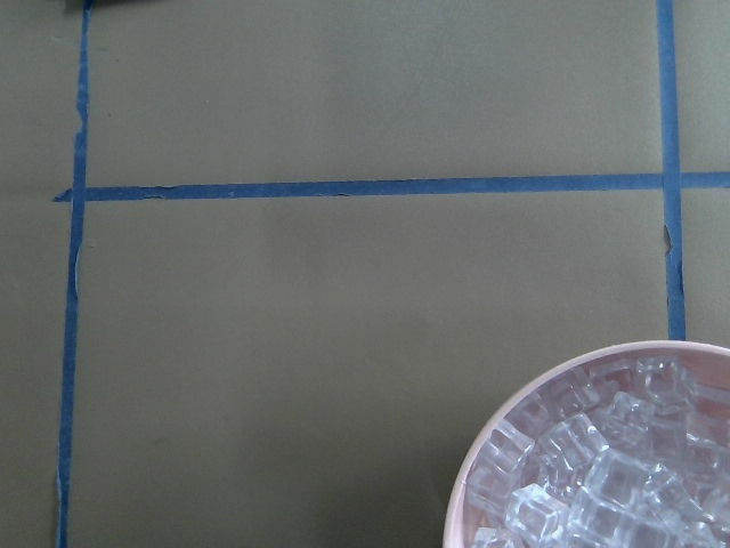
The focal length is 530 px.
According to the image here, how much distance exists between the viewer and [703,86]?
33.8 cm

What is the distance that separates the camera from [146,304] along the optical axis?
369 millimetres

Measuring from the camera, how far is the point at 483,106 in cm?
35.3

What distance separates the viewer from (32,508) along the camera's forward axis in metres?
0.367

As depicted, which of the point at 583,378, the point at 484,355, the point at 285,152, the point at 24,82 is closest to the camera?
the point at 583,378

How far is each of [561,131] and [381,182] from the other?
0.122 meters

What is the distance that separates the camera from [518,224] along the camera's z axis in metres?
0.345

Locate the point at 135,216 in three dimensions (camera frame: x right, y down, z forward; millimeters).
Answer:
(-164, -40, 375)

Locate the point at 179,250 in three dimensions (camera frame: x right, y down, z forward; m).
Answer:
(-0.131, -0.015, 0.370)

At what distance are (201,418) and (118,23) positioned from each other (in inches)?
11.54

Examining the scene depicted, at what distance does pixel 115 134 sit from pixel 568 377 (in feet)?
1.123

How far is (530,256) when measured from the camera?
0.342 meters

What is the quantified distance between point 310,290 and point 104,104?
0.206 m

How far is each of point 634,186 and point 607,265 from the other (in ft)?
0.177

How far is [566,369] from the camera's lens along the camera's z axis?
0.238 metres

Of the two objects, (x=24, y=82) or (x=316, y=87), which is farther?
(x=24, y=82)

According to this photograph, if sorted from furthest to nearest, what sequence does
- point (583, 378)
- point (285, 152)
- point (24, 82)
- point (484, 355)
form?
point (24, 82) → point (285, 152) → point (484, 355) → point (583, 378)

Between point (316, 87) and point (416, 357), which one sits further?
point (316, 87)

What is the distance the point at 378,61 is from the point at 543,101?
11.5 centimetres

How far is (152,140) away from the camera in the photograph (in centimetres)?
37.8

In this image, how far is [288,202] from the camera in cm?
36.4

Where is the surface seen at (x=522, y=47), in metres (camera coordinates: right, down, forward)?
(0.105, -0.151, 0.353)
